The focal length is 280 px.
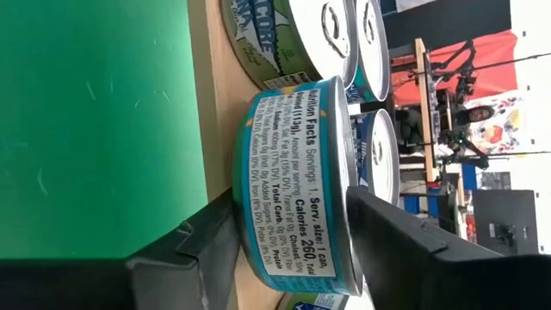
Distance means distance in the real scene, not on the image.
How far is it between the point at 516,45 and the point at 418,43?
2398 mm

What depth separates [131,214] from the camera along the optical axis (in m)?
0.229

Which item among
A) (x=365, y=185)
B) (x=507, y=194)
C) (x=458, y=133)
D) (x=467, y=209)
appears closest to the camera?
(x=365, y=185)

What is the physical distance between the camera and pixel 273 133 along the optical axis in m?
0.093

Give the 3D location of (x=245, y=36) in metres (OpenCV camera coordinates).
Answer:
(-0.012, -0.048, 0.116)

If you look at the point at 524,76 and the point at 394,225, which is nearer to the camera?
the point at 394,225

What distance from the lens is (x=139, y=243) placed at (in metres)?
0.233

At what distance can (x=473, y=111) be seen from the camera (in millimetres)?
3120

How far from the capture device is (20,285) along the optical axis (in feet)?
0.112

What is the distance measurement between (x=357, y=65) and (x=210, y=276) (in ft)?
0.506

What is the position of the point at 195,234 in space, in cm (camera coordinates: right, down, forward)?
(-1.9, 2.0, 6.8)

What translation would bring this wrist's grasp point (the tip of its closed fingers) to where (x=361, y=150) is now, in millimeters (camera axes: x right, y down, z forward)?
(45, -20, 69)

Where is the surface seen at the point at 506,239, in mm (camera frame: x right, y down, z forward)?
(1939, 727, 2309)

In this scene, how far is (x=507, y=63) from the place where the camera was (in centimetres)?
367.0

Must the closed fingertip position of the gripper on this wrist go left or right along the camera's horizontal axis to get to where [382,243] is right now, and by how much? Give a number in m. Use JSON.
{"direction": "right", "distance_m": 0.020}

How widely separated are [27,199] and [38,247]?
0.104 ft

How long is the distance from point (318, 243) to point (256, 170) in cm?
3.0

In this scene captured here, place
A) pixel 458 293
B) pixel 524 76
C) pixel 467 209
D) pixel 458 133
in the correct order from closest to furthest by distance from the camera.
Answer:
pixel 458 293, pixel 467 209, pixel 458 133, pixel 524 76

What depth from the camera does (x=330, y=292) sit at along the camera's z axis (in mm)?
97

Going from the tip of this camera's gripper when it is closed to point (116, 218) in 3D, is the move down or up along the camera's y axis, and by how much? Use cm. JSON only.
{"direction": "down", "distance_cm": 3.3}

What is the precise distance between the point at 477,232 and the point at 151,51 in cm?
298.9

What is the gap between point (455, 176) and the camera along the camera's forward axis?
2791 millimetres

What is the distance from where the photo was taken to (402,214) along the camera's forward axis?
0.079m

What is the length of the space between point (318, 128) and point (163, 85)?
0.217 m

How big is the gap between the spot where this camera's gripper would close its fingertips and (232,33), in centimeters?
7.5

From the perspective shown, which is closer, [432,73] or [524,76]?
[432,73]

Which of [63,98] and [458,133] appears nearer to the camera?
[63,98]
